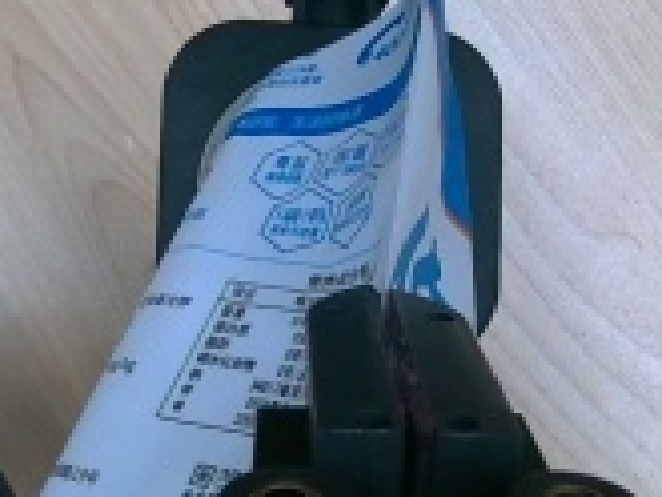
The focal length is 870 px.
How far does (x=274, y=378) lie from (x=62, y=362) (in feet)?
0.515

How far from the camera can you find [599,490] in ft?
0.245

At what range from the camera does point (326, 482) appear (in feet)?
0.244

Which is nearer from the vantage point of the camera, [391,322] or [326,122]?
[391,322]

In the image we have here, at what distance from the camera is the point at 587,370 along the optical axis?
0.269 metres

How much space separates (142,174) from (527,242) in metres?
0.120

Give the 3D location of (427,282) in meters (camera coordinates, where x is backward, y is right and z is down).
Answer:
(-0.137, 0.015, 0.006)

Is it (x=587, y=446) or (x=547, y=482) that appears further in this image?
(x=587, y=446)

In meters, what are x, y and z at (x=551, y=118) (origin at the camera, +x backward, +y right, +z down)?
(-0.279, 0.069, -0.040)

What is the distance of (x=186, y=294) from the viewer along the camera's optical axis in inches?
5.35

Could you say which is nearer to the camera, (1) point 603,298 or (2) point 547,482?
(2) point 547,482

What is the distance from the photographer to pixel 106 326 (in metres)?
0.259

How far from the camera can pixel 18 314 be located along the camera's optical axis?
10.14 inches

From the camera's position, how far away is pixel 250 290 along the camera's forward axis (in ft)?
0.435

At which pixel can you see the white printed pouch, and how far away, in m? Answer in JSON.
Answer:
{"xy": [262, 334], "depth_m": 0.126}

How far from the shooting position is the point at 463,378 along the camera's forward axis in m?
0.089

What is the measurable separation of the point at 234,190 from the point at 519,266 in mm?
144
